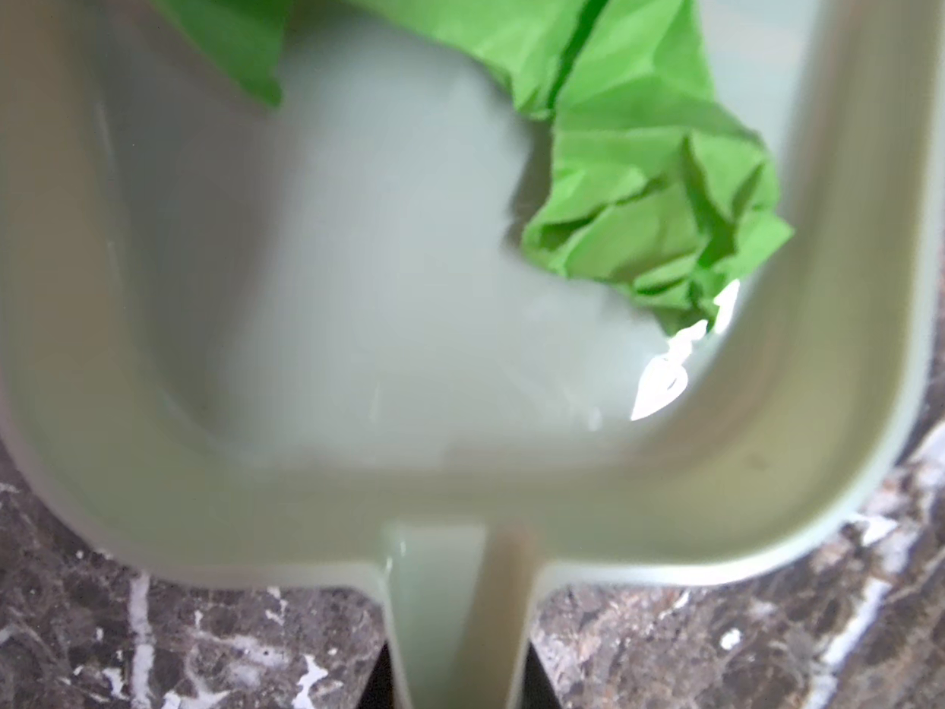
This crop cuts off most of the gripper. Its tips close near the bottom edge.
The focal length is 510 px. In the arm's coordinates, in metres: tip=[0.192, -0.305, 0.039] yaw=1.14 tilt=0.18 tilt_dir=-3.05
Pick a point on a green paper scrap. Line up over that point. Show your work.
Green paper scrap: at (627, 101)
Where the gripper would land: (465, 562)
Offset right in the picture ≈ 0.024 m
Offset up in the picture ≈ 0.089 m
Picture right, in the arm's axes = (cos(yaw), sin(yaw)) = (cos(1.14), sin(1.14)) = (0.418, 0.909)
Picture up, in the arm's axes = (-sin(yaw), cos(yaw)) = (-0.909, 0.418)
Move = offset right * picture right + offset up * picture up = 0.024 * (0.418, 0.909) + 0.089 * (-0.909, 0.418) = (-0.071, 0.059) m
Goal = tip + move = (0.192, -0.305) + (-0.071, 0.059) = (0.121, -0.246) m
Length of the move = sqrt((-0.071)^2 + 0.059^2) = 0.092 m
Lined up already (within 0.02 m)? 0.092 >= 0.02, so no
